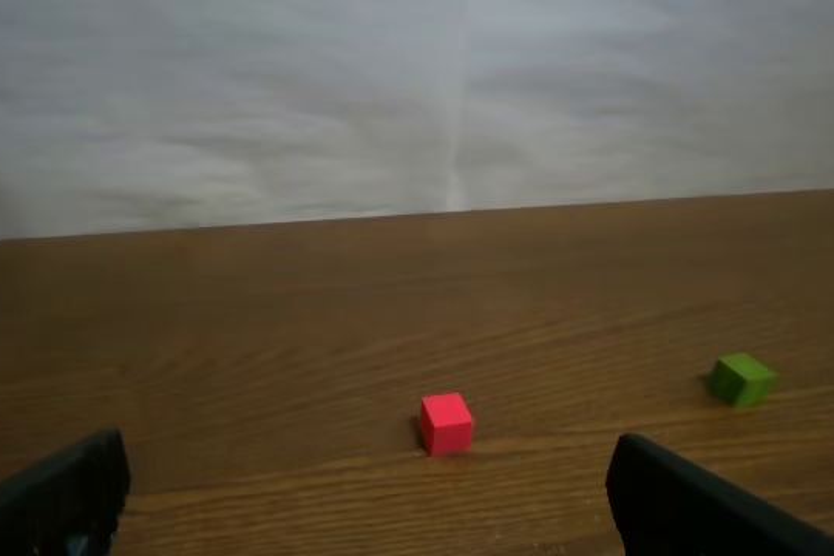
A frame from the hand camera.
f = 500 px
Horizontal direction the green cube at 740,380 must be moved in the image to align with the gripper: left.
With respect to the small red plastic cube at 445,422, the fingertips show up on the left side of the frame.
